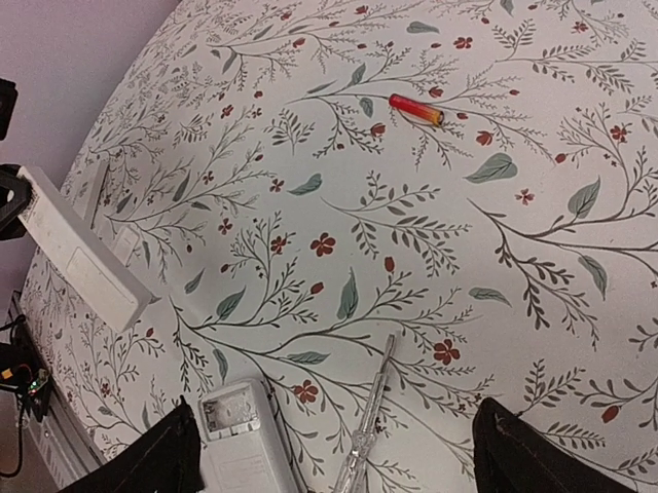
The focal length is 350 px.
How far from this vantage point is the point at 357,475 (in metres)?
0.17

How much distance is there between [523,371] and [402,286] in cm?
8.5

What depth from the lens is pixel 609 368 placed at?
0.14 metres

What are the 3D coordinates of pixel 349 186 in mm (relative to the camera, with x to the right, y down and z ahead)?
(13, -40, 239)

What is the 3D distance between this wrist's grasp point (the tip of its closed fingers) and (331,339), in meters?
0.12

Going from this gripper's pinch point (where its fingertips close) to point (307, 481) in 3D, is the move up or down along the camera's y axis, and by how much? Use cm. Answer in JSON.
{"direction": "down", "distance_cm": 9.3}

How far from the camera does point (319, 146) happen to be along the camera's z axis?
26.3 centimetres

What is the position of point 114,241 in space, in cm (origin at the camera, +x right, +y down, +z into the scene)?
(-24.2, -0.3, 34.3)

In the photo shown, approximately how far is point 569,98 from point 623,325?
15.3 cm

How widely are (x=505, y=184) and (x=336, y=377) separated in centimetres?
15.5

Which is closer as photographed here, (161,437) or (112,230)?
(161,437)

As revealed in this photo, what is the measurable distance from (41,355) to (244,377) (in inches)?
15.39

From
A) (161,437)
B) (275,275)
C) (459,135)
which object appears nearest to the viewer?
(161,437)

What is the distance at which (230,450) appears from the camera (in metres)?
0.19

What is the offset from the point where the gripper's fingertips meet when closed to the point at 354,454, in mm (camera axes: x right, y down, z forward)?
(12, 69, 85)

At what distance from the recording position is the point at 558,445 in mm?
135

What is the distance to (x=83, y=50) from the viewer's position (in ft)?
1.60

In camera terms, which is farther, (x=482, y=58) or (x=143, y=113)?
(x=143, y=113)

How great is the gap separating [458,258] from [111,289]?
0.22 meters

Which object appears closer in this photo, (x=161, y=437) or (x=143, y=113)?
(x=161, y=437)

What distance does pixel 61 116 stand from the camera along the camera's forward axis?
0.50 m

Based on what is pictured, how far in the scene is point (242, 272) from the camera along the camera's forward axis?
0.25 meters

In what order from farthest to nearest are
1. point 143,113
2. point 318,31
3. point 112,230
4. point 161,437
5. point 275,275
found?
point 143,113, point 112,230, point 318,31, point 275,275, point 161,437

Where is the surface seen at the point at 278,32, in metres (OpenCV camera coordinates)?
(-0.061, -0.244, 0.350)

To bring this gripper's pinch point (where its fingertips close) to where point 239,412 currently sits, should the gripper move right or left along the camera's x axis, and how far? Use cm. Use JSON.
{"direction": "left", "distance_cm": 6.1}

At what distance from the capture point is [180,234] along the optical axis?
0.981ft

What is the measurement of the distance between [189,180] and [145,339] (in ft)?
0.51
